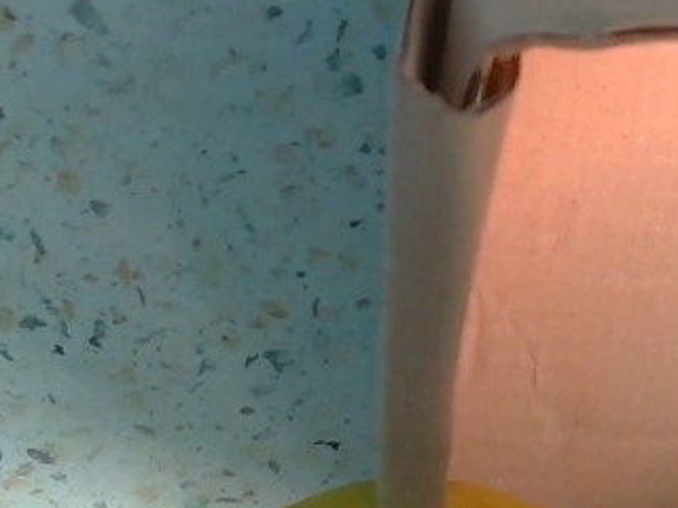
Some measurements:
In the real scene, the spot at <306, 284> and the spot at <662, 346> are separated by 2 in, point to point.
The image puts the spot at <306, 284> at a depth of 4 in.
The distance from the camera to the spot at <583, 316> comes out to 4 in.
